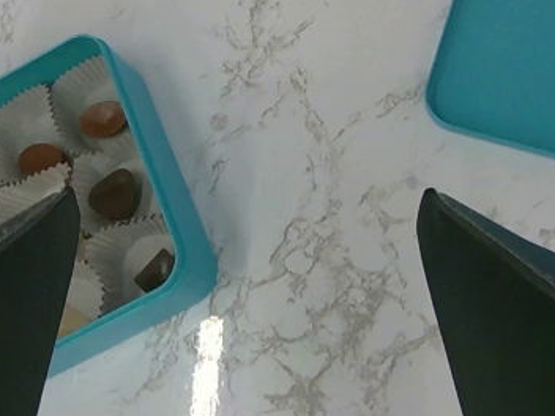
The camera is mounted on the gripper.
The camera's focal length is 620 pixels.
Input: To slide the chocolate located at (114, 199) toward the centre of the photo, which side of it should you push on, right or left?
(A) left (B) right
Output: A
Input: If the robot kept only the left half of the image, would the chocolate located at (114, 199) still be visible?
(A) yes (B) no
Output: A
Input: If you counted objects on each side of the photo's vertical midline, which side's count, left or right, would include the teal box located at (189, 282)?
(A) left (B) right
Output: A
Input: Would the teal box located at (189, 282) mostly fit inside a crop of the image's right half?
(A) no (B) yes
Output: A
